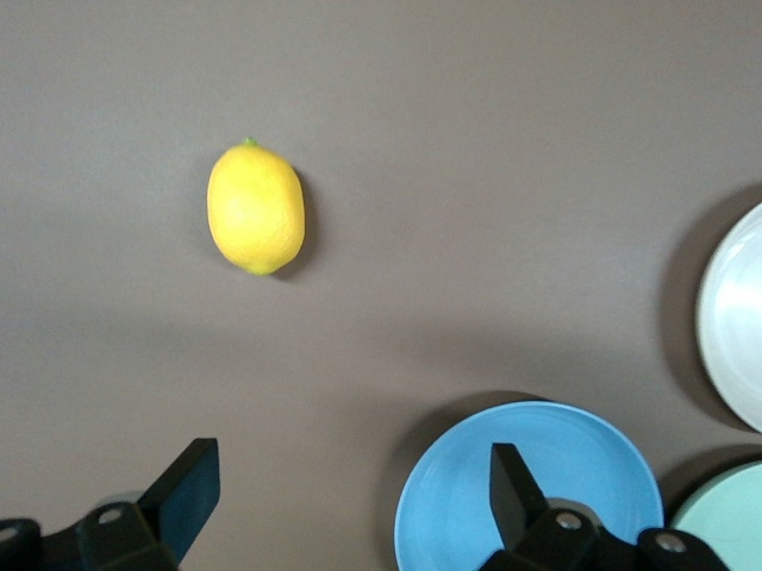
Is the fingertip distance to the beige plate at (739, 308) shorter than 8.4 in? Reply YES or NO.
NO
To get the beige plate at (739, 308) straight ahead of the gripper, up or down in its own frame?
up
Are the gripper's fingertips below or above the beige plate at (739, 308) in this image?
below
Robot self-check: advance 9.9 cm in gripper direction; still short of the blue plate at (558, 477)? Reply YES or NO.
YES
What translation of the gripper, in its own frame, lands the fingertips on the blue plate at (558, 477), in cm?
14.3 cm right, 9.7 cm down, 17.9 cm forward
